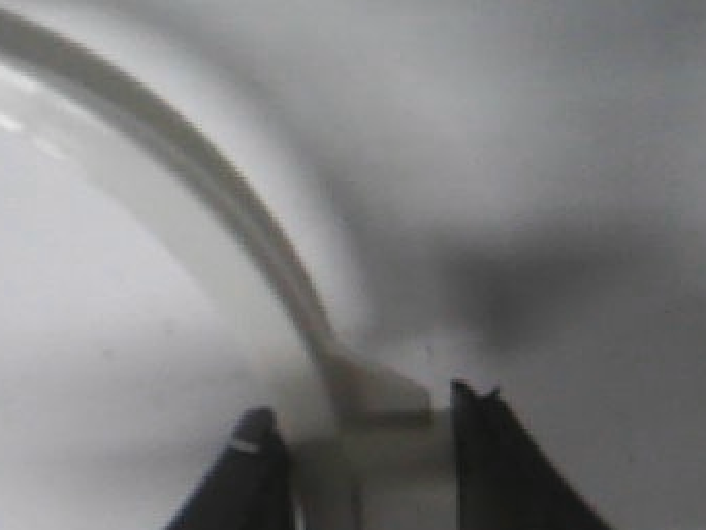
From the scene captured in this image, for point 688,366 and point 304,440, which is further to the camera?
point 688,366

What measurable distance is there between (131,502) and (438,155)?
0.238 ft

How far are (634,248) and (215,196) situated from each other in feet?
0.205

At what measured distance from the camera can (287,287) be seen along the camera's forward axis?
0.104m

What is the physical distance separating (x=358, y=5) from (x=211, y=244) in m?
0.047

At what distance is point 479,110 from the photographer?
0.440 ft

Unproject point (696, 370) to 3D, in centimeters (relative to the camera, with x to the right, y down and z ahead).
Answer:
(4.7, 1.4, 14.0)

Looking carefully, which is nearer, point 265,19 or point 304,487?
point 304,487

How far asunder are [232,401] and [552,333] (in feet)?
0.158

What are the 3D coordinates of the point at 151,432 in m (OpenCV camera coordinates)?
(-0.030, 0.025, 0.156)

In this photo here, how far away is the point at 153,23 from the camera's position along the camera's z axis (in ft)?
0.450

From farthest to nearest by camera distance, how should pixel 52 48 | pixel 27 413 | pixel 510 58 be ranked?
1. pixel 27 413
2. pixel 510 58
3. pixel 52 48

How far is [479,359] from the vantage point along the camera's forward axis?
0.145 meters

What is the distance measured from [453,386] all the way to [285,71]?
48mm

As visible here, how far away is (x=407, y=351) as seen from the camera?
14.6 centimetres

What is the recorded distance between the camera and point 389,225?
141 mm

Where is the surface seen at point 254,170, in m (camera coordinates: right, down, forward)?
(-0.014, -0.013, 0.141)

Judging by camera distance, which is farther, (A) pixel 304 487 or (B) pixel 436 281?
(B) pixel 436 281

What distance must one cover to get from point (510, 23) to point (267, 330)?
0.180ft

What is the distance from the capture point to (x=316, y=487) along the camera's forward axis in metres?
0.106

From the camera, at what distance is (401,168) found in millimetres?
138

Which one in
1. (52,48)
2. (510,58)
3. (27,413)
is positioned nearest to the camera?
(52,48)

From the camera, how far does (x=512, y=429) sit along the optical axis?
0.105 metres
